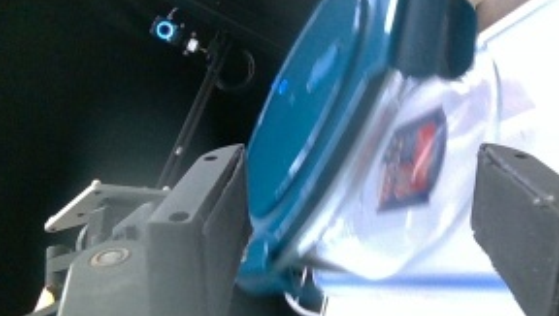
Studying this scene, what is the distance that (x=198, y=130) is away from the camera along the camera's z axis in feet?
4.90

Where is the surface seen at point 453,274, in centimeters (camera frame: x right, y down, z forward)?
(6.5, 4.4, 15.2)

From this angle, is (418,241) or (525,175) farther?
(418,241)

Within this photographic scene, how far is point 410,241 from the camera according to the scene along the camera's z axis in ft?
0.60

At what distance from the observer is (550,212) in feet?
0.23

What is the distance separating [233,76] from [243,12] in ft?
0.79

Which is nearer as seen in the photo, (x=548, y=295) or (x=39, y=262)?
(x=548, y=295)

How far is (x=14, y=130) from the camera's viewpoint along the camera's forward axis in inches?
49.30

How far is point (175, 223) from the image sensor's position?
71 mm

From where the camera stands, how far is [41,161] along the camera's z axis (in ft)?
4.15

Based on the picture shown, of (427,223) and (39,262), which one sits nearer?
(427,223)

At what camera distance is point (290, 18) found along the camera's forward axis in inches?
61.27

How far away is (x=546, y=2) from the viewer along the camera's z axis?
0.553ft

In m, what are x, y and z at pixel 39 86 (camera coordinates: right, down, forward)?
(-0.702, -0.213, 1.317)

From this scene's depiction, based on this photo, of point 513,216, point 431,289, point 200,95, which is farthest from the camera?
point 200,95

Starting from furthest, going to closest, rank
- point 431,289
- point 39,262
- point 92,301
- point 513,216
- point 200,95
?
1. point 200,95
2. point 39,262
3. point 431,289
4. point 513,216
5. point 92,301

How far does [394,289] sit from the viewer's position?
0.18m

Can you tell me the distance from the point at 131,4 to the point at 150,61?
0.720 feet

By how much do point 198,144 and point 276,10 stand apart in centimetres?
56.3

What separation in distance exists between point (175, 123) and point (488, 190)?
4.743 feet

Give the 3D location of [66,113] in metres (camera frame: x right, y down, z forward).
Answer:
(-0.632, -0.135, 1.333)

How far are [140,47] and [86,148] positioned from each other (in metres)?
0.41

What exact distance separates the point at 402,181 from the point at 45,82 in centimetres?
137.2
